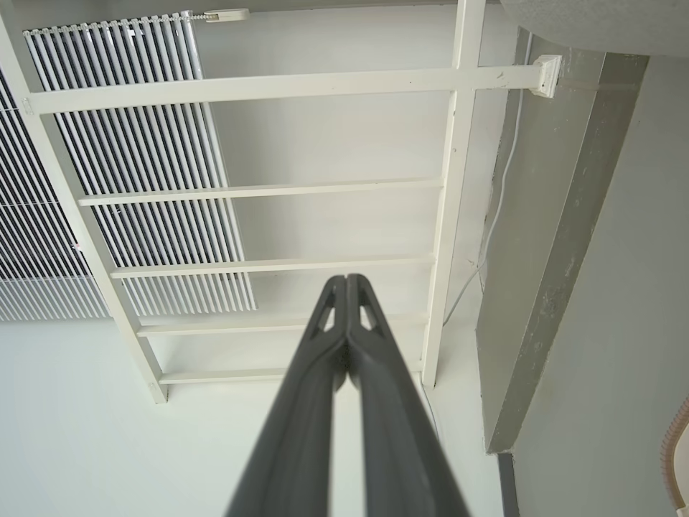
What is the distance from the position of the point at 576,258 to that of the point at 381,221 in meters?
0.524

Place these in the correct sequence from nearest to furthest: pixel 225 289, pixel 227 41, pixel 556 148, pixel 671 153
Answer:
1. pixel 671 153
2. pixel 556 148
3. pixel 227 41
4. pixel 225 289

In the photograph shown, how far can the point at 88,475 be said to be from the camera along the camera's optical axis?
1.033 metres

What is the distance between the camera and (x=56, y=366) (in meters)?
1.142

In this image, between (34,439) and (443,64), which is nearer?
(443,64)

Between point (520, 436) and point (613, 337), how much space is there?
52.2 cm

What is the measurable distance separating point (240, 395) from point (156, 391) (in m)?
0.261

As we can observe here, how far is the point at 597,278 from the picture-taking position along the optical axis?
2.195ft

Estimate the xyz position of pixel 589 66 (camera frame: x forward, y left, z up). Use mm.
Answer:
(555, -392, 307)

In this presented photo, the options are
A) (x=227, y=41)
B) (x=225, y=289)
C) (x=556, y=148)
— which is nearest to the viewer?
(x=556, y=148)

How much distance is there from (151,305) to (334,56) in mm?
868

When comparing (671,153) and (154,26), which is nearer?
(671,153)

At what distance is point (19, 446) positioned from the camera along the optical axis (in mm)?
1058

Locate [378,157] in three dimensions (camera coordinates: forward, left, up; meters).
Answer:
(0.976, -0.094, 0.279)

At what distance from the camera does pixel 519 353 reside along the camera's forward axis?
843 millimetres

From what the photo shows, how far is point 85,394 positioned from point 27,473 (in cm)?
28.5

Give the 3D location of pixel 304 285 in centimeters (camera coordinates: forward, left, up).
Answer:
(117.3, 13.4, -9.2)

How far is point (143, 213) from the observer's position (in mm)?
847

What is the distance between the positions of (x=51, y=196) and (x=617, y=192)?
133.2 centimetres

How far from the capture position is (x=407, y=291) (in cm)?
117.2

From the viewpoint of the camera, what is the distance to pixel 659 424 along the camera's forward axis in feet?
1.770

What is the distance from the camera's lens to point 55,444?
106.2 centimetres

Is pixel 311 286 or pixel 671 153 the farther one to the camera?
pixel 311 286
